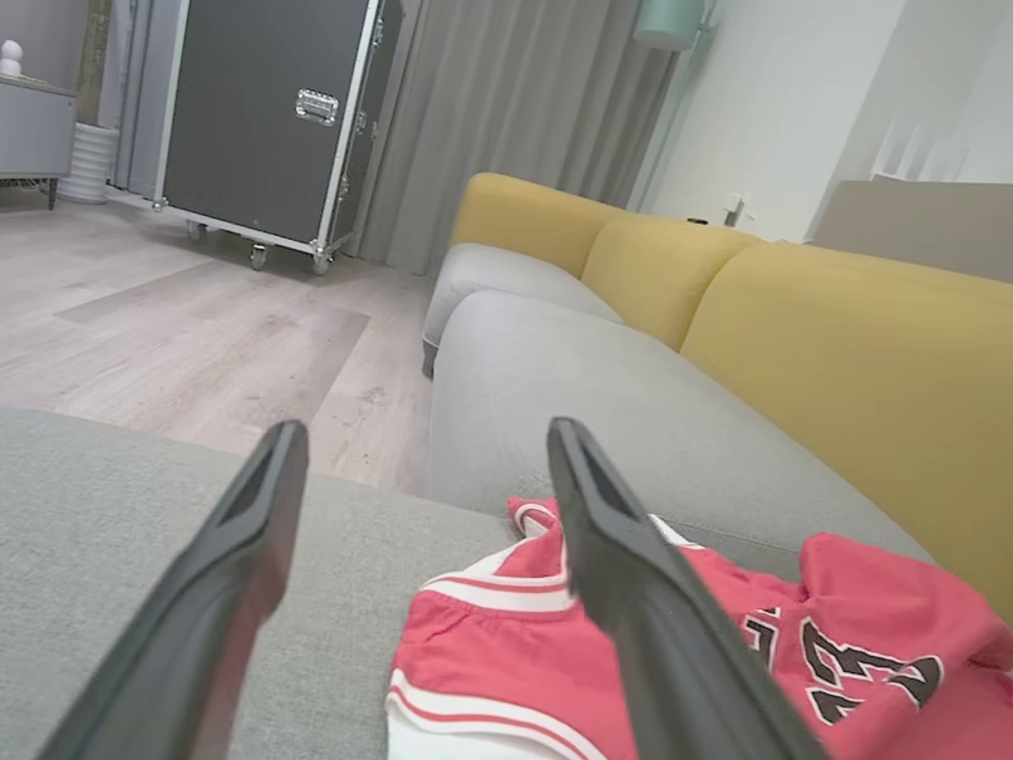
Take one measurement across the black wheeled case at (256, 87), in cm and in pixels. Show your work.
Real span ≈ 68.9 cm
Edge pixels: (176, 70), (353, 109)
Apparent span = √((353 - 176)² + (109 - 70)²) = 181 px
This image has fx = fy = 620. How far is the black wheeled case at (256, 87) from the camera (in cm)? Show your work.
Depth = focal length × real span / apparent span = 620 × 68.9 / 181 = 236.0 cm
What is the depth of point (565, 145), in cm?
342.1
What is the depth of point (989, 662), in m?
0.373
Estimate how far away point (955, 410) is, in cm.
78.8
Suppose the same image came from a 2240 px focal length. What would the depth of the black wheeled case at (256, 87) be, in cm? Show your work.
Depth = focal length × real span / apparent span = 2240 × 68.9 / 181 = 852.7 cm
